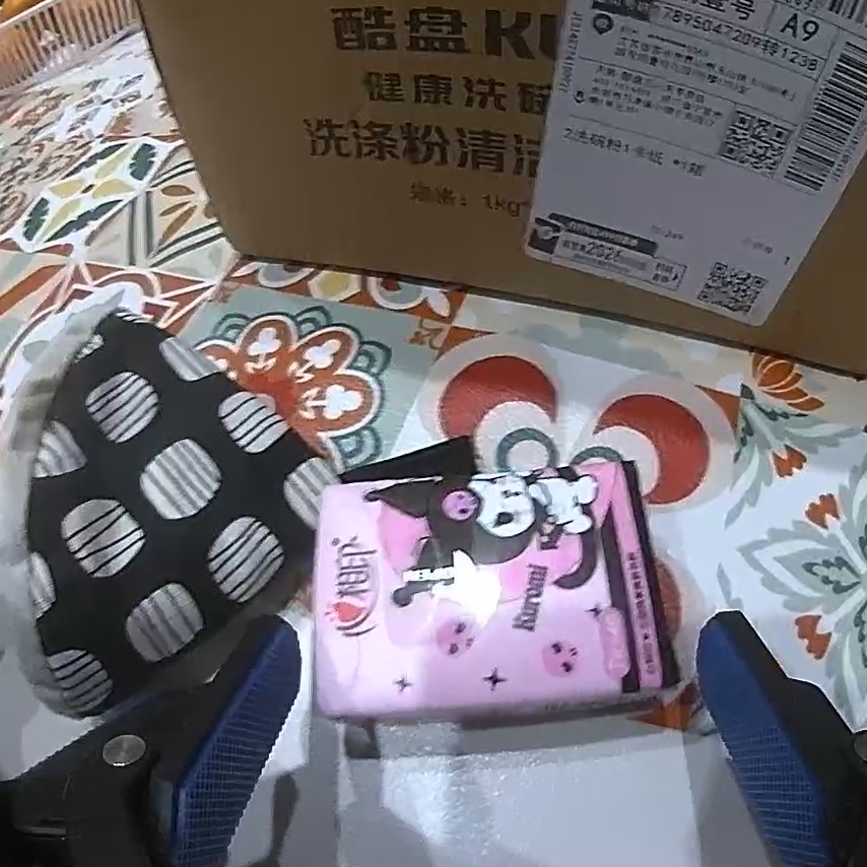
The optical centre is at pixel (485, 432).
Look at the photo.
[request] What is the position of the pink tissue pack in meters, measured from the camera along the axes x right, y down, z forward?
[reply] (-0.007, 0.028, 0.118)
